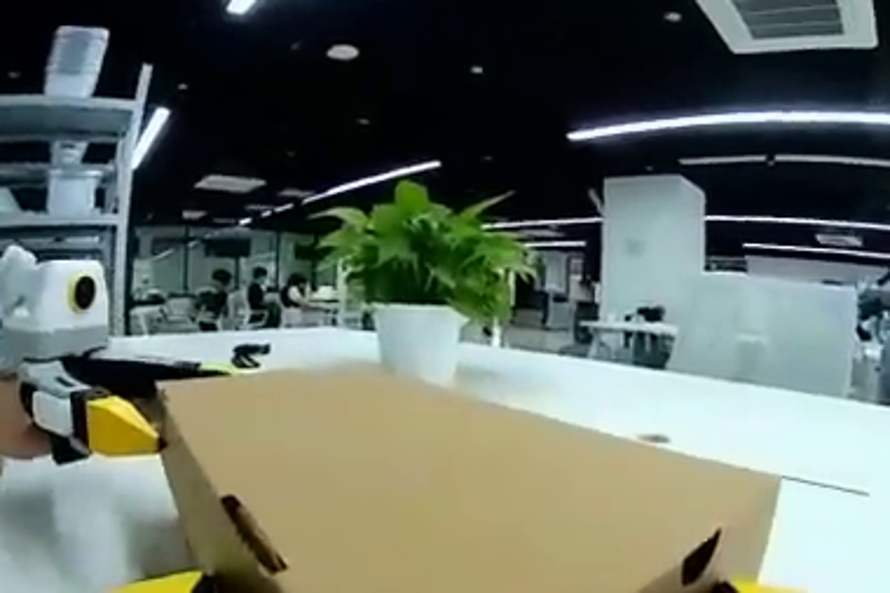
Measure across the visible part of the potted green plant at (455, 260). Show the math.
Actual size ≈ 26.1 cm
Endpoints: (370, 306), (504, 234)
Apparent size = √((504 − 370)² + (306 − 234)²) = 152 px
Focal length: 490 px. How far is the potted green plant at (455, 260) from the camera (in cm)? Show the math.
Depth = focal length × actual size / apparent size = 490 × 26.1 / 152 = 84.1 cm
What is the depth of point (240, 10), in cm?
210.2
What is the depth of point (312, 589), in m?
0.084
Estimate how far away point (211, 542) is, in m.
0.129
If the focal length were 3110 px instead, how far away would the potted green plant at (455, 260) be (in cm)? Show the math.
Depth = focal length × actual size / apparent size = 3110 × 26.1 / 152 = 534.0 cm
